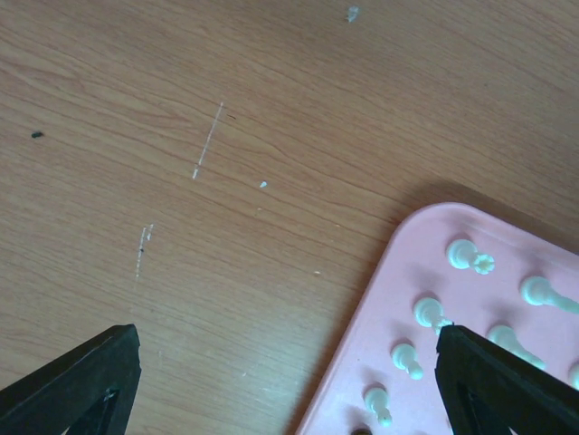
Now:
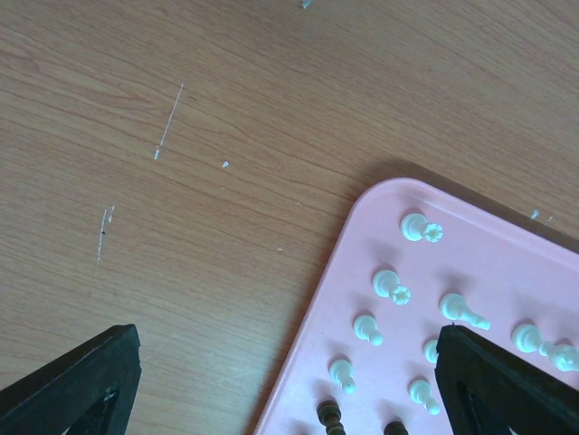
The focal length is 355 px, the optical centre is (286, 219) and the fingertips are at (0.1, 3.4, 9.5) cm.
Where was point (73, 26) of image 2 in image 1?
[117, 47]
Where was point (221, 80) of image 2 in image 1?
[261, 98]
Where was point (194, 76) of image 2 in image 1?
[234, 94]
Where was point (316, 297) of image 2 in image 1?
[353, 324]
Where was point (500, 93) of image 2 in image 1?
[566, 109]
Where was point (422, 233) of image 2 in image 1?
[471, 264]
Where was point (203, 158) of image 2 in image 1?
[240, 177]
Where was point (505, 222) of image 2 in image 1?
[565, 252]
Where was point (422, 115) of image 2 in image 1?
[474, 134]
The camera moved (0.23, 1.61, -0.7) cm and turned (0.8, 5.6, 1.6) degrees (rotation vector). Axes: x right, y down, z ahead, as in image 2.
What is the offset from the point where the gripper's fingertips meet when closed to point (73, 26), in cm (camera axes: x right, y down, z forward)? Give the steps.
Match in image 1: (117, 47)
Lens distortion: small
Corrected for the turn = (117, 47) rotated by (-0.8, -5.6, -1.6) degrees = (69, 49)
Parallax in y = 49 - 26 = 23 px
Pixels from centre = 49 - 219 = -170 px
Depth = (focal length × move down - pixels from centre × move ahead) / parallax = (355 × 1.61 - (-170) × (-0.7)) / 23 = (571.55 - 119) / 23 = 452.55 / 23 = 19.7 cm
Right of the camera ≈ -12.0 cm
Down from the camera ≈ -10.8 cm
From the fingertips = (right, down, depth) - fingertips = (-12.0, -10.8, 19.7) - (0.1, 3.4, 9.5) = (-12.1, -14.2, 10.2) cm
Is that point where the fingertips would close? no
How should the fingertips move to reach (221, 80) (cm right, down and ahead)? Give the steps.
Match in image 1: (261, 98)
Lens distortion: small
Corrected for the turn = (261, 98) rotated by (-0.8, -5.6, -1.6) degrees = (223, 103)
Parallax in y = 103 - 80 = 23 px
Pixels from centre = 103 - 219 = -116 px
Depth = (focal length × move down - pixels from centre × move ahead) / parallax = (355 × 1.61 - (-116) × (-0.7)) / 23 = (571.55 - 81.2) / 23 = 490.35 / 23 = 21.3 cm
Right of the camera = (x - centre x) × depth / focal length = (221 - 286) × 21.3 / 355 = -3.9 cm
Down from the camera = (y - centre y) × depth / focal length = (80 - 219) × 21.3 / 355 = -8.3 cm
From the fingertips = (right, down, depth) - fingertips = (-3.9, -8.3, 21.3) - (0.1, 3.4, 9.5) = (-4.0, -11.7, 11.8) cm
Is that point where the fingertips would close? no
